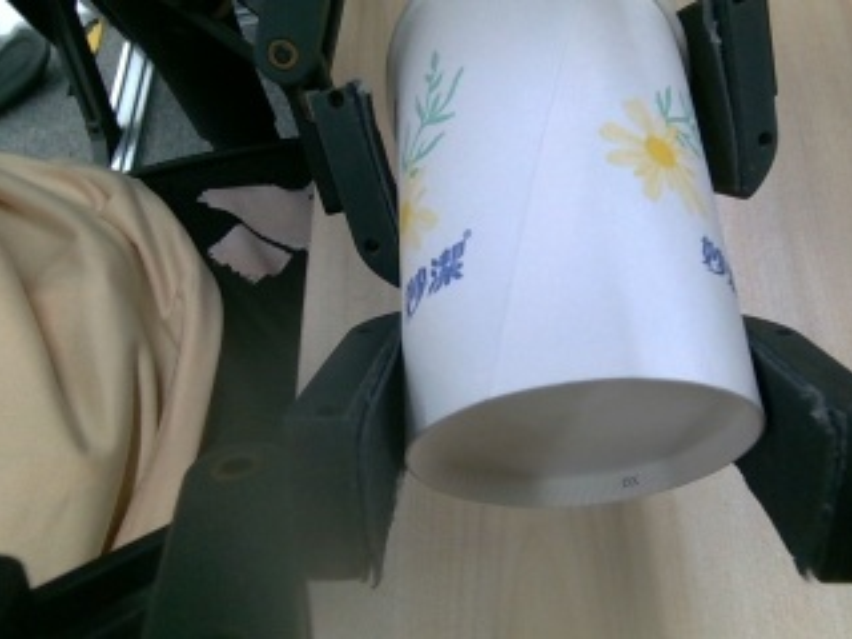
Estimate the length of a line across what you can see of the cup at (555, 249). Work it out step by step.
True span ≈ 4.2 cm
Endpoints: (401, 258), (720, 241)
Span in the image = sqrt((720 - 401)^2 + (258 - 241)^2) = 319 px
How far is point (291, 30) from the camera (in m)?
0.100
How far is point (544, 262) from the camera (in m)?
0.065
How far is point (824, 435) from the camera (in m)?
0.066
